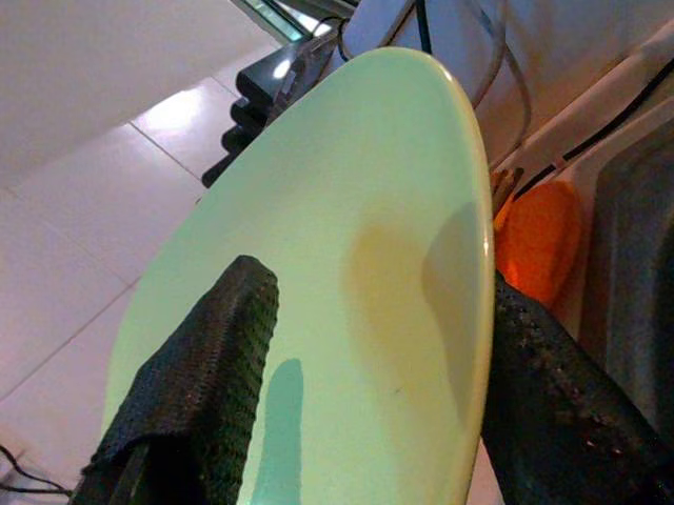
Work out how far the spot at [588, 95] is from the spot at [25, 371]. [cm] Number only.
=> 82.9
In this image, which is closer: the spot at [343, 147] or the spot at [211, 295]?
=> spot at [211, 295]
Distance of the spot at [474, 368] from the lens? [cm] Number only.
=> 7.1
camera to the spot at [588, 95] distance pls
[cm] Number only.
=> 34.3
